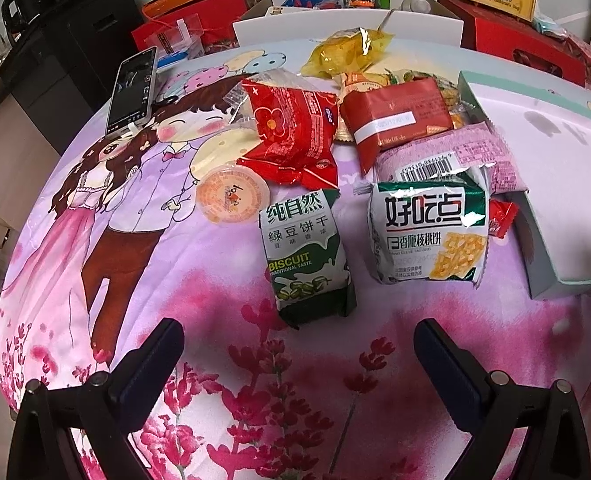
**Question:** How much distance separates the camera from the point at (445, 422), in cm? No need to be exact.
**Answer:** 10 cm

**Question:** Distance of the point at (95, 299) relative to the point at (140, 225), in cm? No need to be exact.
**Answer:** 7 cm

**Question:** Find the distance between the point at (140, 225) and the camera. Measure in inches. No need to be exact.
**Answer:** 8 in

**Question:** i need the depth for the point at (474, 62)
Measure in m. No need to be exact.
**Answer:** 0.26 m

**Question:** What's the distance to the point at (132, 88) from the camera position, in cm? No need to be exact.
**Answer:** 29 cm

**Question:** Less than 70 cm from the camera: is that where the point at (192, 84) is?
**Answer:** Yes

